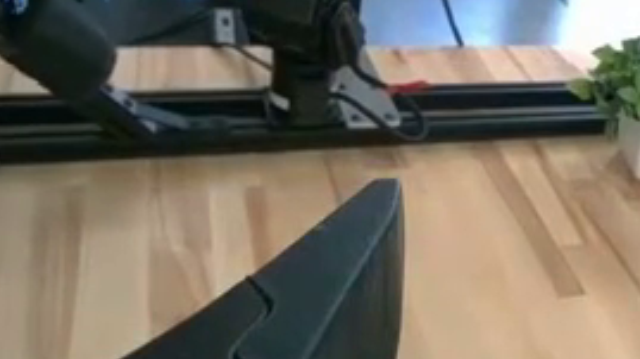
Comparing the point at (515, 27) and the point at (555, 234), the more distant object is the point at (515, 27).
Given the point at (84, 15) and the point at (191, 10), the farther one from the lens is the point at (191, 10).
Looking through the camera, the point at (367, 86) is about 70.9 cm away.
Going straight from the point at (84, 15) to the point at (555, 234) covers 41.9 cm.
